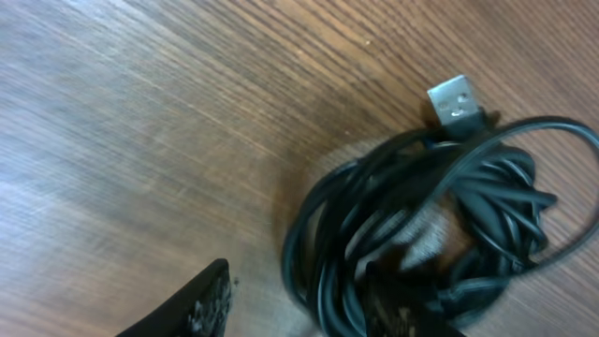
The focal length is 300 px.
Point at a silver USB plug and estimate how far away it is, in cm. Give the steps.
Position in the image: (459, 101)
Edge pixels: (434, 107), (473, 92)
Span in the image = √((473 - 434)² + (107 - 92)²) = 42 px
True span ≈ 1.7 cm
Distance = focal length · true span / span in the image = 300 · 1.7 / 42 = 12.1 cm
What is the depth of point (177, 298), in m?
0.067
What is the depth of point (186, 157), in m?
0.103
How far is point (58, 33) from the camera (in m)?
0.088
